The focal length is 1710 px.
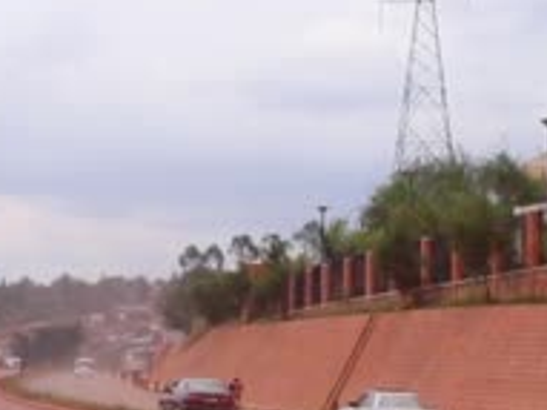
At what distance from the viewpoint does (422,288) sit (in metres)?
57.1

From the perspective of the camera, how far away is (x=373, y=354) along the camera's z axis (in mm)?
55594

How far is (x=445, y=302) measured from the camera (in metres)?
53.8

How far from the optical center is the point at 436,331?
50.5 m

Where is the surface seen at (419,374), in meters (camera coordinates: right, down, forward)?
(4.26, 4.92, 49.87)

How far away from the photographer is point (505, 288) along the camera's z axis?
160 feet

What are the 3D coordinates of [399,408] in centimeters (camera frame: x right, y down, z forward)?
(290, 467, 3941)

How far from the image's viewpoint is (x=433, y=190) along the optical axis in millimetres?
65403

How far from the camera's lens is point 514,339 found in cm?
4382

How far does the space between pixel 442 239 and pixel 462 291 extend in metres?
3.45

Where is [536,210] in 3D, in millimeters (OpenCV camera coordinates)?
(7344, 161, 47584)

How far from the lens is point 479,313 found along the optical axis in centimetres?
4736

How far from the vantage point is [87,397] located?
67.1 meters

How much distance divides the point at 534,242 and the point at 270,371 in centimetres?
2256

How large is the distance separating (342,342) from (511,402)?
710 inches
